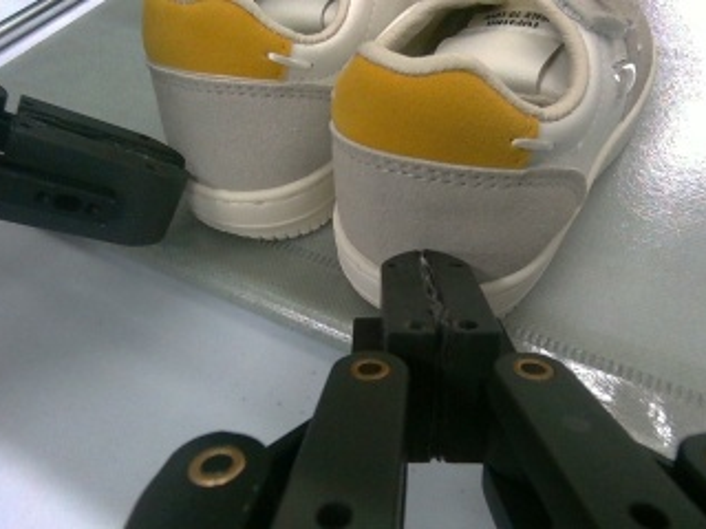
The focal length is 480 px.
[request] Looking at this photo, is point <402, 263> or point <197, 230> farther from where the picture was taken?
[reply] Point <197, 230>.
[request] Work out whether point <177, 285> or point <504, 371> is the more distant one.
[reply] Point <177, 285>.
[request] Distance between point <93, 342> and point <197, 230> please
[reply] 4.8 centimeters.
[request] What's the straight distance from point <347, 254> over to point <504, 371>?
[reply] 5.6 centimeters.
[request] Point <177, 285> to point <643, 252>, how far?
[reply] 14.5 centimeters.
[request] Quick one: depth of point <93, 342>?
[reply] 14.9 centimeters.
